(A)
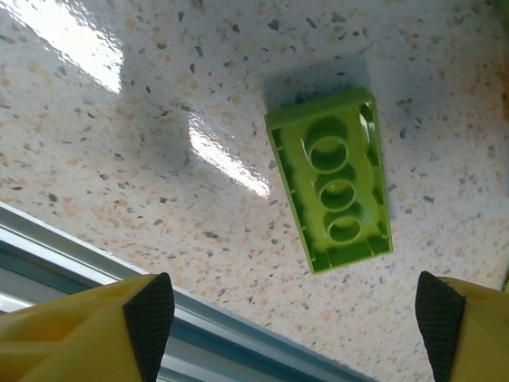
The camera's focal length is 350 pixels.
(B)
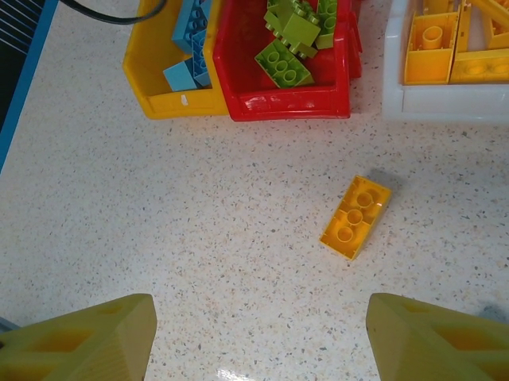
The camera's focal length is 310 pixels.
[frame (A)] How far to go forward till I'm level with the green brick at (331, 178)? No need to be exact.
31 mm.

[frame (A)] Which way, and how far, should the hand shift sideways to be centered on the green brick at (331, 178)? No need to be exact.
Right 11 mm.

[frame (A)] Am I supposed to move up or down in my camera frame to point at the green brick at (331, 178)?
Up.

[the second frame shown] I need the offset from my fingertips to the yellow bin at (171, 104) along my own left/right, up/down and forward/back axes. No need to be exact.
Left 99 mm, up 7 mm, forward 293 mm.

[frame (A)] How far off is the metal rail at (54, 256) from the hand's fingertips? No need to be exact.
101 mm.

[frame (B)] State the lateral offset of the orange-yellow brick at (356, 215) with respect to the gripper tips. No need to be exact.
Right 79 mm.

